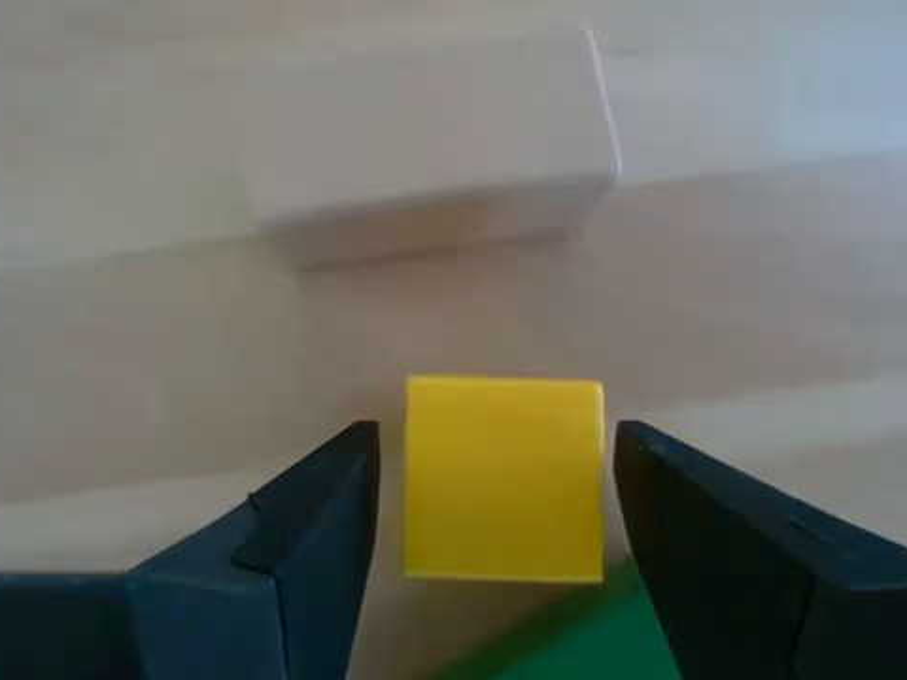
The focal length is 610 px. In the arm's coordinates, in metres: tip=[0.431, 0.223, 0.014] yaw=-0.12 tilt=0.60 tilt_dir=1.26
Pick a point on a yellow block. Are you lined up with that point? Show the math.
Yellow block: at (503, 476)
Going straight down, the gripper lands at: (489, 452)
Error right in the picture ~ -0.002 m
Error up in the picture ~ -0.004 m
Picture right, in the arm's axes = (cos(yaw), sin(yaw)) = (cos(-0.12), sin(-0.12)) = (0.993, -0.120)
Picture up, in the arm's axes = (-sin(yaw), cos(yaw)) = (0.120, 0.993)
Move = error right * picture right + error up * picture up = -0.002 * (0.993, -0.120) + (-0.004) * (0.120, 0.993) = (-0.002, -0.004) m
Goal = tip + move = (0.431, 0.223) + (-0.002, -0.004) = (0.429, 0.219) m
Length of the move = sqrt((-0.002)**2 + (-0.004)**2) = 0.004 m
Lined up (within 0.02 m)? 0.004 < 0.02, so yes
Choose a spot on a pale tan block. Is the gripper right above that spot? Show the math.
Pale tan block: at (427, 161)
Going straight down, the gripper lands at: (489, 452)
Error right in the picture ~ -0.014 m
Error up in the picture ~ 0.047 m
Picture right, in the arm's axes = (cos(yaw), sin(yaw)) = (cos(-0.12), sin(-0.12)) = (0.993, -0.120)
Picture up, in the arm's axes = (-sin(yaw), cos(yaw)) = (0.120, 0.993)
Move = error right * picture right + error up * picture up = -0.014 * (0.993, -0.120) + 0.047 * (0.120, 0.993) = (-0.008, 0.048) m
Goal = tip + move = (0.431, 0.223) + (-0.008, 0.048) = (0.423, 0.271) m
Length of the move = sqrt((-0.008)**2 + 0.048**2) = 0.049 m
Lined up (within 0.02 m)? 0.049 >= 0.02, so no
